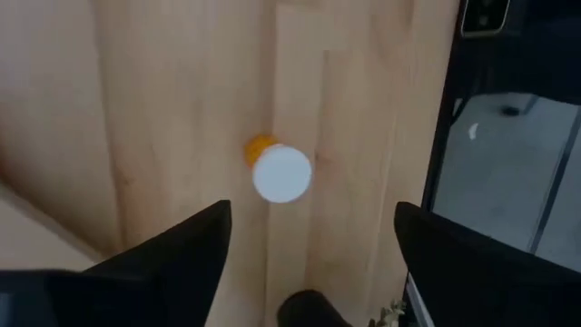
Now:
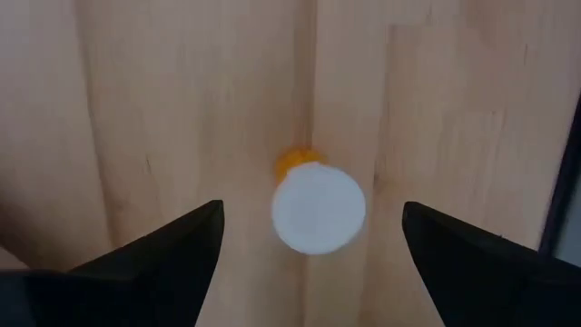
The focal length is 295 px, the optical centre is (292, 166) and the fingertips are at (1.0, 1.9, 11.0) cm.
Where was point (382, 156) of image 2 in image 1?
[320, 142]
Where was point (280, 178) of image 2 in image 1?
[252, 156]
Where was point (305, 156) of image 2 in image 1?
[267, 141]
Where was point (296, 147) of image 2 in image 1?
[261, 135]
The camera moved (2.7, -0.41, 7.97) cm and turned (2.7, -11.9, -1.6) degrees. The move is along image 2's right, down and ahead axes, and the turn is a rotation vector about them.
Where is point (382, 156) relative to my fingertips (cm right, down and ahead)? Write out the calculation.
Match in image 1: (320, 142)
Lens distortion: small
With the camera's turn undone = (320, 142) rotated by (-2.7, 11.9, 1.6) degrees = (384, 157)
Disparity in x = 384 - 382 = 2 px, too small to triangulate
Depth ≈ 20.9 cm
Right of the camera = (x - centre x) × depth / focal length = (382 - 292) × 20.9 / 295 = 6.4 cm
Down from the camera = (y - centre y) × depth / focal length = (156 - 166) × 20.9 / 295 = -0.7 cm
Offset = (right, down, depth) - fingertips = (6.4, -0.7, 20.9) - (1.0, 1.9, 11.0) = (5.4, -2.6, 9.9) cm
Is that point where the fingertips would close? no
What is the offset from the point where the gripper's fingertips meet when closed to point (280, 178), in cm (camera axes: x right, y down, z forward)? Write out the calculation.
Match in image 1: (252, 156)
Lens distortion: small
With the camera's turn undone = (252, 156) rotated by (-2.7, 11.9, 1.6) degrees = (314, 170)
Disparity in x = 314 - 280 = 34 px
Pixels from centre = 314 - 292 = 22 px
Depth = (focal length × move right - pixels from centre × move ahead) / disparity = (295 × 2.7 - 22 × 7.97) / 34 = (796.5 - 175.34) / 34 = 621.16 / 34 = 18.3 cm
Right of the camera = (x - centre x) × depth / focal length = (280 - 292) × 18.3 / 295 = -0.7 cm
Down from the camera = (y - centre y) × depth / focal length = (178 - 166) × 18.3 / 295 = 0.7 cm
Offset = (right, down, depth) - fingertips = (-0.7, 0.7, 18.3) - (1.0, 1.9, 11.0) = (-1.7, -1.2, 7.3) cm
Is that point where the fingertips would close? no
